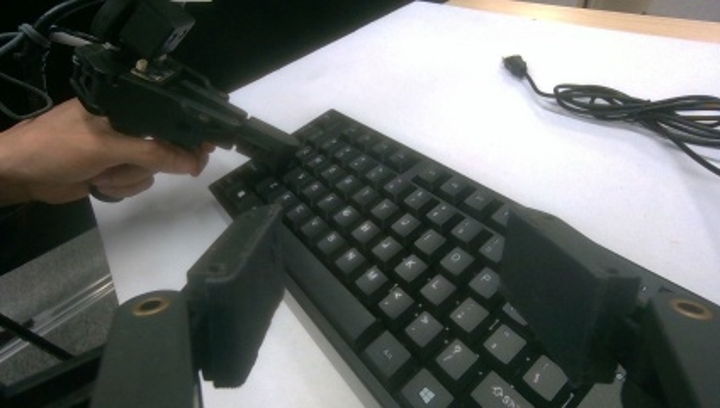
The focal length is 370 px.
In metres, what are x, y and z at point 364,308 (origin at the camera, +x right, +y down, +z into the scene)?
(0.002, 0.052, 0.184)

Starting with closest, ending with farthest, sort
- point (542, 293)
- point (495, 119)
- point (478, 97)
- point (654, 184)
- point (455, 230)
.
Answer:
point (542, 293), point (455, 230), point (654, 184), point (495, 119), point (478, 97)

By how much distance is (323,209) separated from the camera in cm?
23.8

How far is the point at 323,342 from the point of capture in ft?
0.638

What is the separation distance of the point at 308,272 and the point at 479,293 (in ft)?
0.302

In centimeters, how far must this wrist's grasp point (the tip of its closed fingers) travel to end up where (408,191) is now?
12.5

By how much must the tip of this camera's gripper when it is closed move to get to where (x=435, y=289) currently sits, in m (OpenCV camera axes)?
(0.028, 0.035, 0.068)

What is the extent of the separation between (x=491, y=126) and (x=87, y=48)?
0.282 metres

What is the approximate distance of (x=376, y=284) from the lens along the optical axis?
19.0cm

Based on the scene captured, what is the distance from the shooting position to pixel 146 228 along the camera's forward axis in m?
0.294

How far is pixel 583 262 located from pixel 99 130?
27.4 centimetres

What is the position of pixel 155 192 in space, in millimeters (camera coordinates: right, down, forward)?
(-182, -10, 327)

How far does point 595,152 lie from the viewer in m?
0.256

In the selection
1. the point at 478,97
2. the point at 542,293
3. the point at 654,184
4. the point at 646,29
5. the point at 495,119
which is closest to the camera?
the point at 542,293

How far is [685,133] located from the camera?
0.242 m

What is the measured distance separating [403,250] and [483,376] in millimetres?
74

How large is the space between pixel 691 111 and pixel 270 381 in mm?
311

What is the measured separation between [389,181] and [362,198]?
0.023 meters

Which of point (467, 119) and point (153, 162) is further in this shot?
point (467, 119)

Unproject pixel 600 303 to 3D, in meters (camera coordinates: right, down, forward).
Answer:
(0.044, 0.018, 0.066)

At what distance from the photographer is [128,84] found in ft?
0.692

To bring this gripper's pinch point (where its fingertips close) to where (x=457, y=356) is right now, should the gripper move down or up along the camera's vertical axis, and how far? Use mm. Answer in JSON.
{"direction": "down", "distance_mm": 58}

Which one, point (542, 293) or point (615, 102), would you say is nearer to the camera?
point (542, 293)

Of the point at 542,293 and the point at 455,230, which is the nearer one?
the point at 542,293

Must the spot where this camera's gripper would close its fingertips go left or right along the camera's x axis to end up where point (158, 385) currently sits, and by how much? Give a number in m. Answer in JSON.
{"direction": "left", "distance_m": 0.035}

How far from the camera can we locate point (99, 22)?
0.690ft

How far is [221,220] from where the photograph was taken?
0.283m
